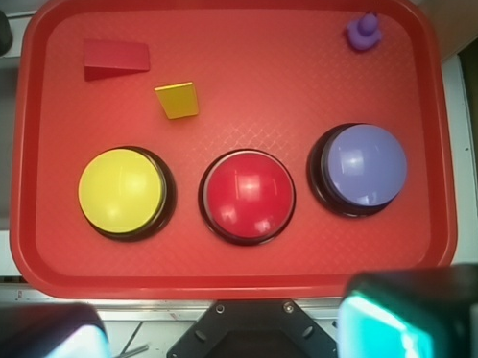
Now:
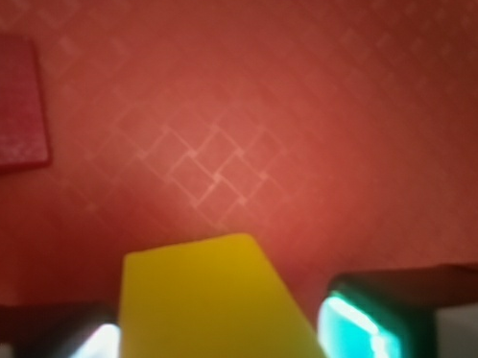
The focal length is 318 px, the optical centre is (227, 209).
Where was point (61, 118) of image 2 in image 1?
[152, 61]
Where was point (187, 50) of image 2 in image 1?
[182, 45]
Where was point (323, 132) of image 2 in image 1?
[218, 63]
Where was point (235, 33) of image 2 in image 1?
[194, 40]
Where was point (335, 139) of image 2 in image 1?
[221, 65]
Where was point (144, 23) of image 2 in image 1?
[172, 40]
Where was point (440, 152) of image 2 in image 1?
[257, 68]
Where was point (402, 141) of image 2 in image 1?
[243, 65]
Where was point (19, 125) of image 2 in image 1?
[143, 61]
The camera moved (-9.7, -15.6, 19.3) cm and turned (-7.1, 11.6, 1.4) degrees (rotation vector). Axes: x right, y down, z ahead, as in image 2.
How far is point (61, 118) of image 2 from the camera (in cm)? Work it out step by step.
Match in image 1: (152, 61)
Lens distortion: small
Without the rotation = (152, 61) rotated by (7.1, -11.6, -1.4) degrees = (66, -1)
Shift in y = -1 − 118 = -119 px
Pixels from centre = -1 − 209 = -210 px
Depth = (focal length × move down − pixels from centre × move ahead) ÷ shift = (318 × (-15.6) − (-210) × 19.3) ÷ (-119) = (-4960.8 − (-4053)) ÷ (-119) = -907.8 ÷ (-119) = 7.6 cm
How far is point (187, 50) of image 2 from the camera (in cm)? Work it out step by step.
Match in image 1: (182, 45)
Lens distortion: small
Without the rotation = (182, 45) rotated by (7.1, -11.6, -1.4) degrees = (102, -18)
Shift in x = 102 − 187 = -85 px
Pixels from centre = 102 − 227 = -125 px
Depth = (focal length × move right − pixels from centre × move ahead) ÷ shift = (318 × (-9.7) − (-125) × 19.3) ÷ (-85) = (-3084.6 − (-2412.5)) ÷ (-85) = -672.1 ÷ (-85) = 7.9 cm
